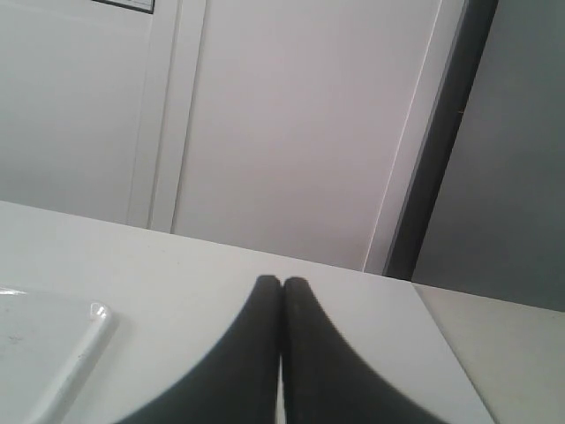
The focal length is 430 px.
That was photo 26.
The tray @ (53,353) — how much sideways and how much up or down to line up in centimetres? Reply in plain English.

21.6 centimeters to the left and 22.2 centimeters down in the gripper's frame.

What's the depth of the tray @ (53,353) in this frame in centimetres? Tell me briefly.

I'd say 42.4 centimeters.

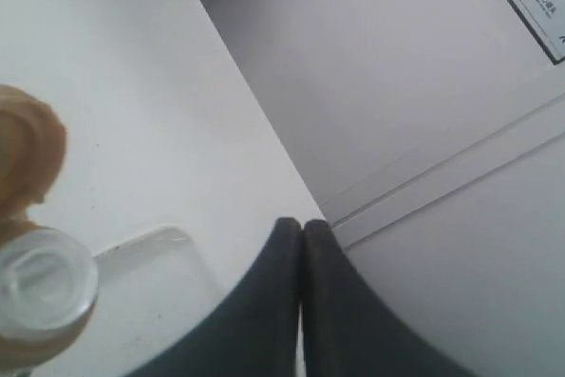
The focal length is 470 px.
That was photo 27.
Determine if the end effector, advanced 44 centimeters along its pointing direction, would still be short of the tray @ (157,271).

no

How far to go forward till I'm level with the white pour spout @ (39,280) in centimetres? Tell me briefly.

0.6 centimeters more.

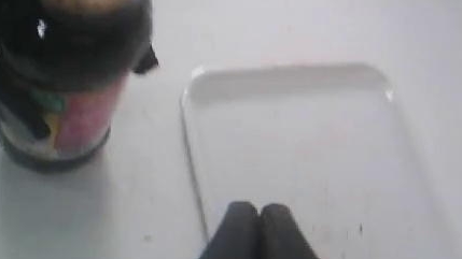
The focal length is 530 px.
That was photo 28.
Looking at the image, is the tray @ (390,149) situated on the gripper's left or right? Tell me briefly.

Confirmed: right.

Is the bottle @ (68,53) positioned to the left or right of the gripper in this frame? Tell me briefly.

Left, judging by the image.

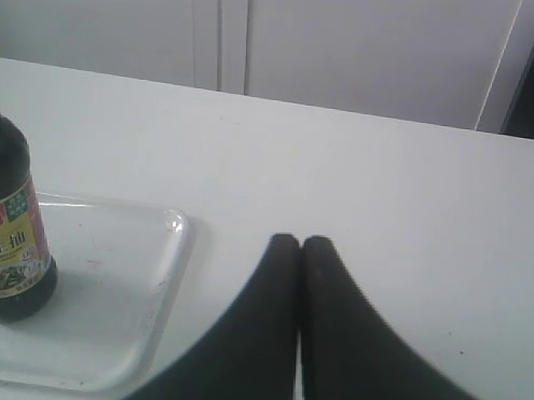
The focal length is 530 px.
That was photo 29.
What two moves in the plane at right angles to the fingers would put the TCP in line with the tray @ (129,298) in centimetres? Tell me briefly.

Adjust 14.5 centimeters to the left and 22.7 centimeters down.

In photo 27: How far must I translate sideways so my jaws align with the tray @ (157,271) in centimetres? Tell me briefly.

Estimate: 13.1 centimeters to the left.

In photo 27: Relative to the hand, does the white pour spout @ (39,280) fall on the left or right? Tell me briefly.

Pretty sure it's left.

